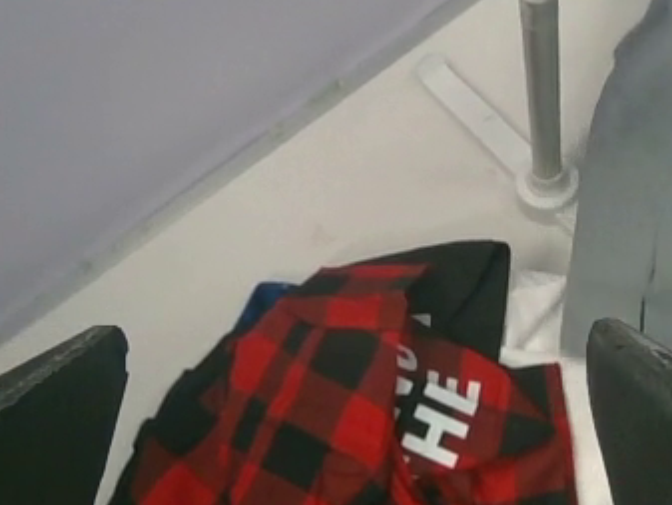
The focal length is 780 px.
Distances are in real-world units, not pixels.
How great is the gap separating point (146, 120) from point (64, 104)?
3.18 inches

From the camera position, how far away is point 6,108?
25.76 inches

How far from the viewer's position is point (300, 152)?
78.6cm

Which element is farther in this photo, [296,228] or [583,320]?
[296,228]

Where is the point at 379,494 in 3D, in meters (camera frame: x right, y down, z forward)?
(0.028, 0.150, 0.492)

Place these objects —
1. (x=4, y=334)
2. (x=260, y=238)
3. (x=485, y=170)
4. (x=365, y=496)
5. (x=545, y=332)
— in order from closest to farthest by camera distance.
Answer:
(x=365, y=496)
(x=545, y=332)
(x=485, y=170)
(x=260, y=238)
(x=4, y=334)

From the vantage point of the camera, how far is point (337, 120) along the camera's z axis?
0.787 meters

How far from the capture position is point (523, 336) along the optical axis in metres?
0.553

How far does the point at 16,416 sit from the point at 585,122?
66.1 centimetres

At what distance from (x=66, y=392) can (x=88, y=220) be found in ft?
2.307

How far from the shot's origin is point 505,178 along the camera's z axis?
2.288 ft

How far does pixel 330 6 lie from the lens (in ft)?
2.456

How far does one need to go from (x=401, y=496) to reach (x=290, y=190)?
358 mm

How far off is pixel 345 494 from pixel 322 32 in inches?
18.10

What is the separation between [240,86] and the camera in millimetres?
767

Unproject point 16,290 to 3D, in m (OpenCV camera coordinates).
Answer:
(-0.323, 0.037, 0.816)

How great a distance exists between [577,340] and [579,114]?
27.4 centimetres

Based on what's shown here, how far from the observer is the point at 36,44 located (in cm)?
62.5

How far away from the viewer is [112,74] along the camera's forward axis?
0.683m

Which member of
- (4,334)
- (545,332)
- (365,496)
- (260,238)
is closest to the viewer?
(365,496)

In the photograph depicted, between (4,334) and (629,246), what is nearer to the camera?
(629,246)

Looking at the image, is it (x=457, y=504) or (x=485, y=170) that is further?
(x=485, y=170)

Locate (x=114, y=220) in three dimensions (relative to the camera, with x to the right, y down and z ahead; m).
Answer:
(-0.226, -0.034, 0.814)
